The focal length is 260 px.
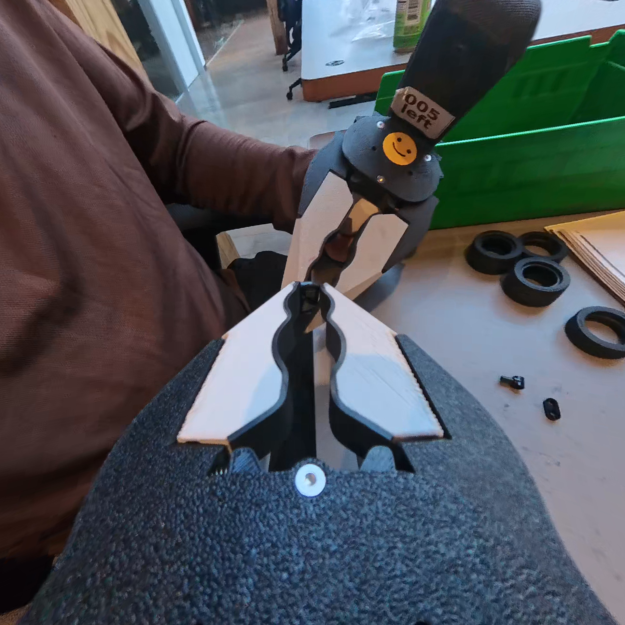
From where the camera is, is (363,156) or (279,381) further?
(363,156)

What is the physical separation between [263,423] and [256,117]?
319.1 cm

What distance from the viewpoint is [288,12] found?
228.9 centimetres

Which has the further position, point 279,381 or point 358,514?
point 279,381

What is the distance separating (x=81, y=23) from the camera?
0.446 m

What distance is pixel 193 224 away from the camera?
0.436m

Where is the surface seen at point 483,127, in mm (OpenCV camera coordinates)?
(250, -270, 383)

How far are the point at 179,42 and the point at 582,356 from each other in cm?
504.3

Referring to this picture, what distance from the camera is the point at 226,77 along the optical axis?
3522mm

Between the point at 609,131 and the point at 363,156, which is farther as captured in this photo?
the point at 609,131

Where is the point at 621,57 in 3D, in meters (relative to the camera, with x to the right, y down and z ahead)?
(0.364, -0.301, 0.309)

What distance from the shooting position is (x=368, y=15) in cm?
53.5

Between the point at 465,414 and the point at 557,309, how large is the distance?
0.803ft

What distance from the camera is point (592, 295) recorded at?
236mm

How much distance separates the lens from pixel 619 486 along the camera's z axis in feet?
0.530

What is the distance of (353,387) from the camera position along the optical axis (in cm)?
7.6

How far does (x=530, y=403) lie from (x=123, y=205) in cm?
37.2
